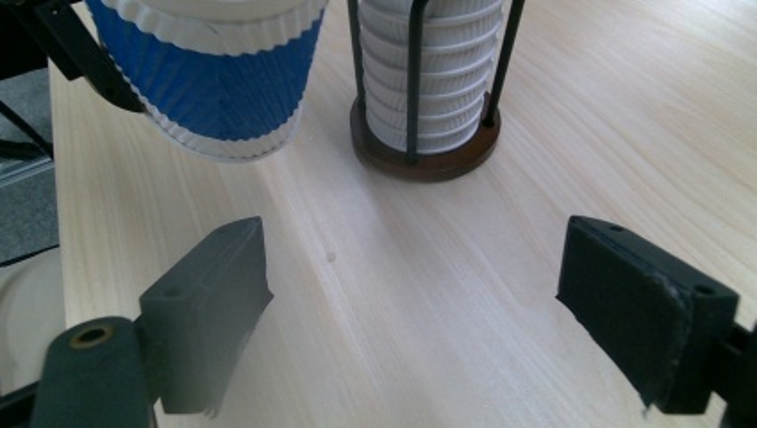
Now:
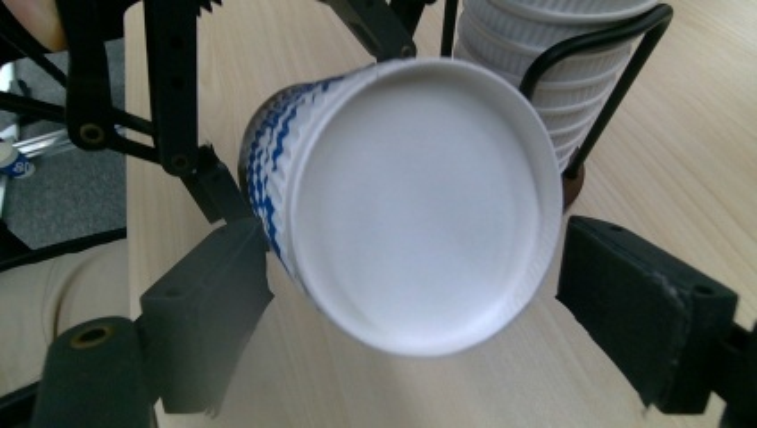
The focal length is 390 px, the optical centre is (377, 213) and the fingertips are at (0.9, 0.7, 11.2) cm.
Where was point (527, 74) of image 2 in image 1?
[412, 12]
